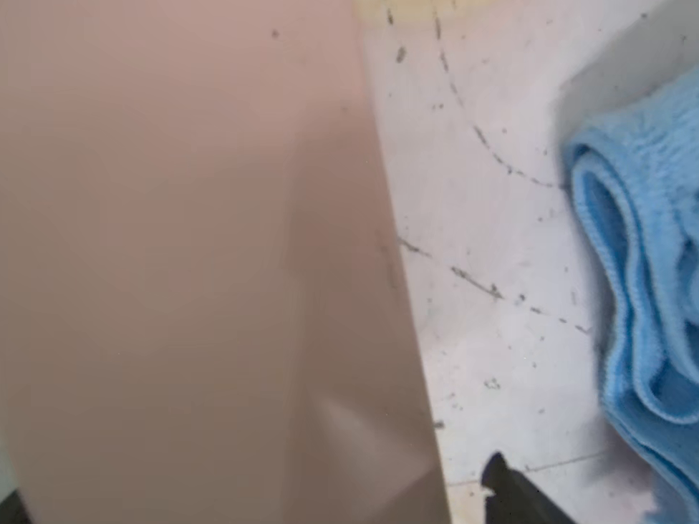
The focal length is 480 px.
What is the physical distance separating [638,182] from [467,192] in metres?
0.043

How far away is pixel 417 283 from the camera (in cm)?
12.2

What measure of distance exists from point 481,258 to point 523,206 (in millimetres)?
17

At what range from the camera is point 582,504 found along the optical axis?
17.2 centimetres

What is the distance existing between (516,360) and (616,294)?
0.106 feet

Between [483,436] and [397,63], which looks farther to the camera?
[483,436]

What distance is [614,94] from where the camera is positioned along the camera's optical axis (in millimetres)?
142

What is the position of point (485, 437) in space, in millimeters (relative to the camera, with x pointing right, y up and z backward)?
(36, -45, -144)

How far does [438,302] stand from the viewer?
4.97 inches

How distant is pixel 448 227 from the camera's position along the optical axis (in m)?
0.123

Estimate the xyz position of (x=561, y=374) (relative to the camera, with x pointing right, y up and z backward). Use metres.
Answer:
(0.060, -0.030, -0.154)

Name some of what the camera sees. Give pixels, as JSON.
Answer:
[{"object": "case", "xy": [115, 183]}]

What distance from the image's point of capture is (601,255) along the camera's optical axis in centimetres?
14.3

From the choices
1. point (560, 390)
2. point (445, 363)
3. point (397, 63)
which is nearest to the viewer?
point (397, 63)

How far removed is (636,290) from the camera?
0.143 meters

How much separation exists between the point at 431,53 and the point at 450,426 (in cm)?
8.9

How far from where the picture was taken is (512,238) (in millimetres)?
134

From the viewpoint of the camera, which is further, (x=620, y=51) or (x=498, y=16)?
(x=620, y=51)
